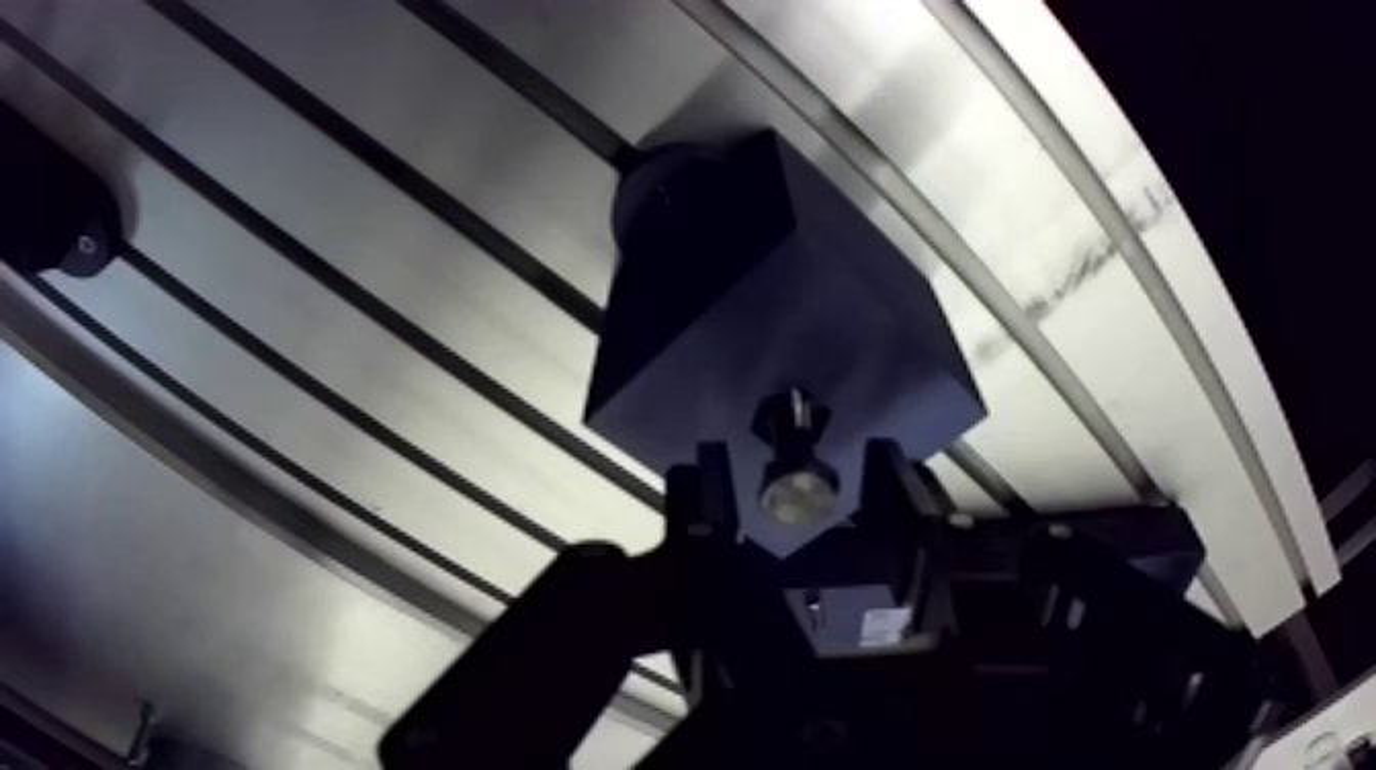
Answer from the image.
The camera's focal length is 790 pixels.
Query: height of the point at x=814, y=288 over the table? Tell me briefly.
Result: Its height is 2.8 inches.
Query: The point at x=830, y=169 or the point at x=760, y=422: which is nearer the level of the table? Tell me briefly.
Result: It's the point at x=830, y=169.
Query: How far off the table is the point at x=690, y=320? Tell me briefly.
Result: It's 2.7 inches up.
